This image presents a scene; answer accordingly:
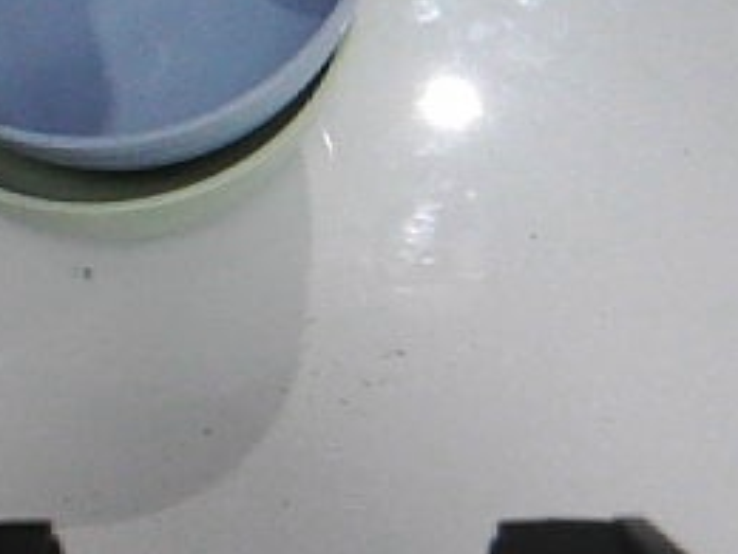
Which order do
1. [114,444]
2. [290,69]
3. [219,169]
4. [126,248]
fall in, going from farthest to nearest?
[126,248] → [114,444] → [219,169] → [290,69]

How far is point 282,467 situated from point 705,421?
116 millimetres

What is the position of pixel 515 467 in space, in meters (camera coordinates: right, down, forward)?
(0.039, 0.051, 0.382)

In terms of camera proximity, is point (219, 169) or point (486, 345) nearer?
point (219, 169)

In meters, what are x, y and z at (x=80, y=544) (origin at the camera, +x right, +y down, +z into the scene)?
(-0.076, 0.070, 0.363)

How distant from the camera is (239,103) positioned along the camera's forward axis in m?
0.32

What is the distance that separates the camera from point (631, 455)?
0.39 metres

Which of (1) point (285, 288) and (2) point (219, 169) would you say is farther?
(1) point (285, 288)

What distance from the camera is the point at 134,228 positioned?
36.6cm

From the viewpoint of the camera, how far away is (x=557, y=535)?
11.0 cm

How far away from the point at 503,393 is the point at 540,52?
11.4cm

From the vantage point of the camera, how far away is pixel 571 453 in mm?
385

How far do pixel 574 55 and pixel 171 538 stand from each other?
194 mm

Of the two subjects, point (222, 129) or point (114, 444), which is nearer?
point (222, 129)

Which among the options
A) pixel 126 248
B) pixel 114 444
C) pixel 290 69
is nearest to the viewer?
pixel 290 69

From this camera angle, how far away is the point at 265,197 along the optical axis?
410 millimetres

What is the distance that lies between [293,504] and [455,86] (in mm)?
140

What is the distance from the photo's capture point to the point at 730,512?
381mm

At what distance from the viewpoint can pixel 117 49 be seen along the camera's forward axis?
0.40m

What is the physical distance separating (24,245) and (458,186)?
129 millimetres

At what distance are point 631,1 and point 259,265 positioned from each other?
0.15m

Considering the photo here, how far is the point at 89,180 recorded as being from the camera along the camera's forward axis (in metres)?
0.35

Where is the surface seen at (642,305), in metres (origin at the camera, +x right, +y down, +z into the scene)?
(0.077, 0.008, 0.405)
